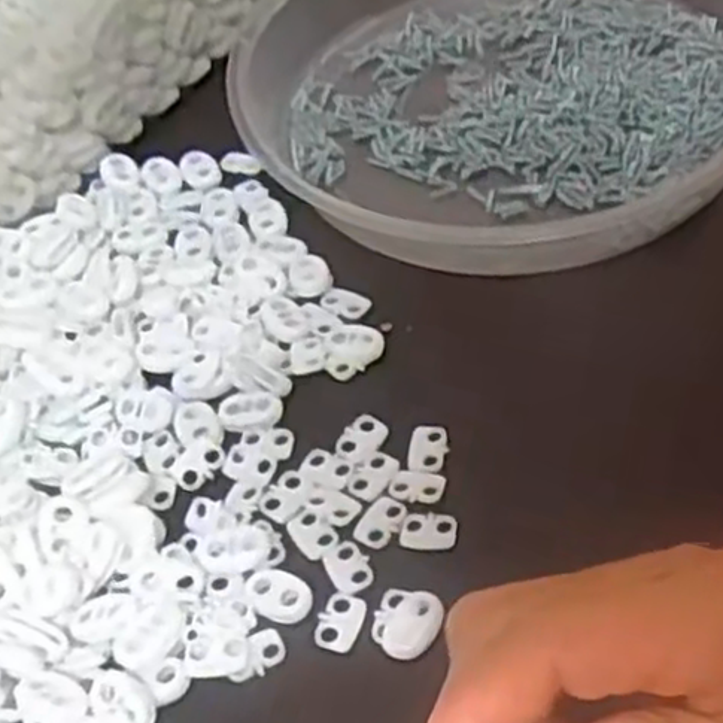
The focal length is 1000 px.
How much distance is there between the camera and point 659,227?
0.383 meters

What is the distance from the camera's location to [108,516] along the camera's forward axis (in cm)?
34.3

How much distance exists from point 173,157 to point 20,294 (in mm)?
97

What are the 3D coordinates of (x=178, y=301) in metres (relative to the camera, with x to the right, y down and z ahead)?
(-0.066, -0.021, 0.407)

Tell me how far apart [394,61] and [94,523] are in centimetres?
26.4

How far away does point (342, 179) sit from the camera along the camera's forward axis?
45.0 centimetres

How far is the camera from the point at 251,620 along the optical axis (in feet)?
1.040

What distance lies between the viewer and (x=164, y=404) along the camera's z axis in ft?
1.234

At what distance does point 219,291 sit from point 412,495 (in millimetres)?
121

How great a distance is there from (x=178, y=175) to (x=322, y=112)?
2.75 inches

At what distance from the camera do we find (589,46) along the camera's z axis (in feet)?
1.541

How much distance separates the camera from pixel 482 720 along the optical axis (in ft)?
0.638

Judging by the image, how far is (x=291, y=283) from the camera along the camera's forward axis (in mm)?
404

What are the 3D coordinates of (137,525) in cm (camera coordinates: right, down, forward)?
(-6.9, 5.4, 33.9)

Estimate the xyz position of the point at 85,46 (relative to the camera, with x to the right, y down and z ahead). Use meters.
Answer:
(-0.105, -0.123, 0.446)

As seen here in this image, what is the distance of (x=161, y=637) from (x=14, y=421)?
0.105 metres

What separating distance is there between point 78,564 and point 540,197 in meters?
0.226

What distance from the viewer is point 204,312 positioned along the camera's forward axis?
40.1 cm
